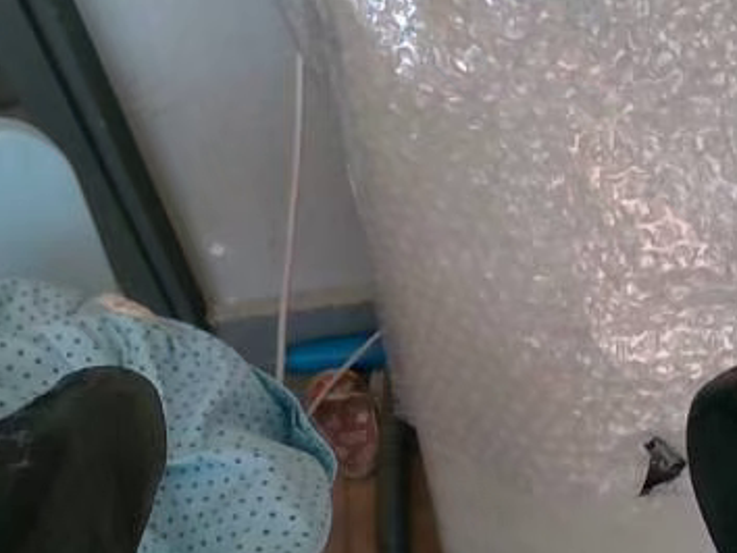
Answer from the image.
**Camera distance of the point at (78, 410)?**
8.5 centimeters

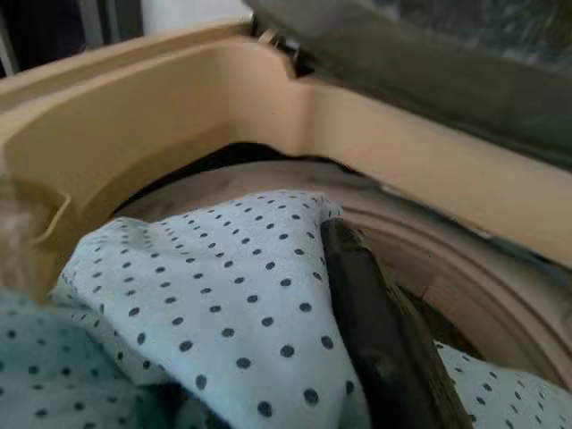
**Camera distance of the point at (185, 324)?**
6.1 centimeters

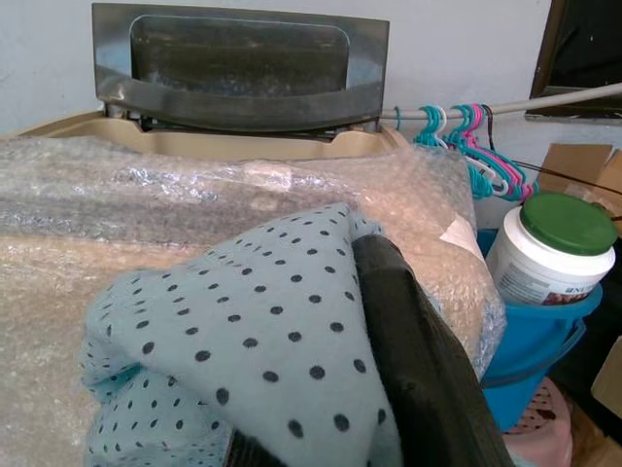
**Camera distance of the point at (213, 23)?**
58.5 centimeters

